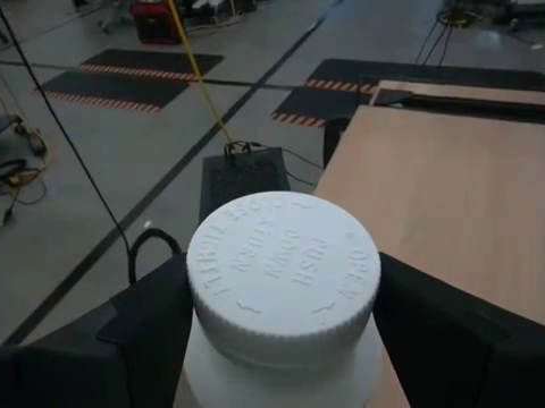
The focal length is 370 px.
How much distance separates the camera from the spot at pixel (164, 172)?
In camera coordinates, the spot at pixel (164, 172) has a depth of 2.00 metres.
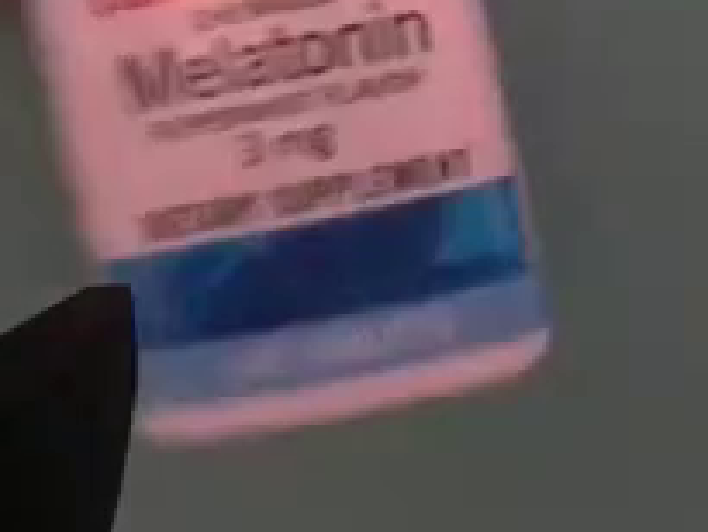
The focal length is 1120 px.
How much distance separates the camera from the spot at pixel (88, 464)?
In camera coordinates, the spot at pixel (88, 464) has a depth of 0.10 metres.
